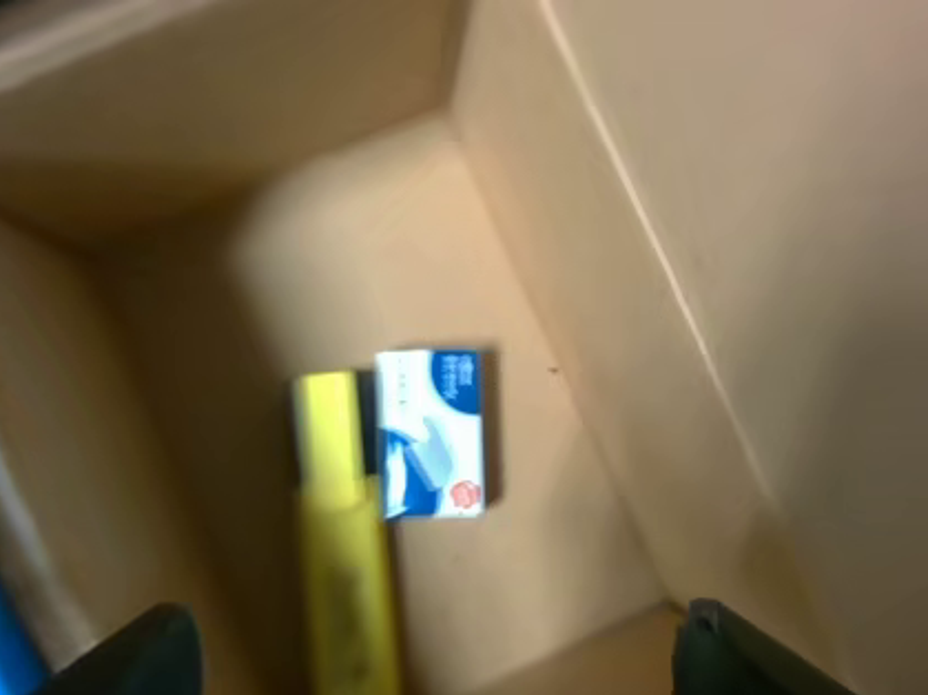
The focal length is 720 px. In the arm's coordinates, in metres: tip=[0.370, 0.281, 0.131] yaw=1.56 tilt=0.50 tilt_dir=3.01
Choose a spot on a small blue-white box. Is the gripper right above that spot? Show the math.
Small blue-white box: pixel (428, 377)
Spot straight below the gripper: (407, 530)
Error right in the image ≈ 0.006 m
Error up in the image ≈ 0.049 m
Image right, in the arm's axes = (cos(yaw), sin(yaw)) = (cos(1.56), sin(1.56)) = (0.011, 1.000)
Image up, in the arm's axes = (-sin(yaw), cos(yaw)) = (-1.000, 0.011)
Move = error right × image right + error up × image up = 0.006 × (0.011, 1.000) + 0.049 × (-1.000, 0.011) = (-0.049, 0.007) m
Target = tip + move = (0.370, 0.281) + (-0.049, 0.007) = (0.321, 0.288) m
Length of the move = √((-0.049)² + 0.007²) = 0.049 m
Lined up (within 0.02 m)? 0.049 ≥ 0.02, so no
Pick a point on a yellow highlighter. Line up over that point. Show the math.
Yellow highlighter: pixel (339, 494)
Spot straight below the gripper: (407, 530)
Error right in the image ≈ -0.021 m
Error up in the image ≈ 0.013 m
Image right, in the arm's axes = (cos(yaw), sin(yaw)) = (cos(1.56), sin(1.56)) = (0.011, 1.000)
Image up, in the arm's axes = (-sin(yaw), cos(yaw)) = (-1.000, 0.011)
Move = error right × image right + error up × image up = -0.021 × (0.011, 1.000) + 0.013 × (-1.000, 0.011) = (-0.013, -0.021) m
Target = tip + move = (0.370, 0.281) + (-0.013, -0.021) = (0.357, 0.260) m
Length of the move = √((-0.013)² + (-0.021)²) = 0.025 m
Already lined up (within 0.02 m)? 0.025 ≥ 0.02, so no
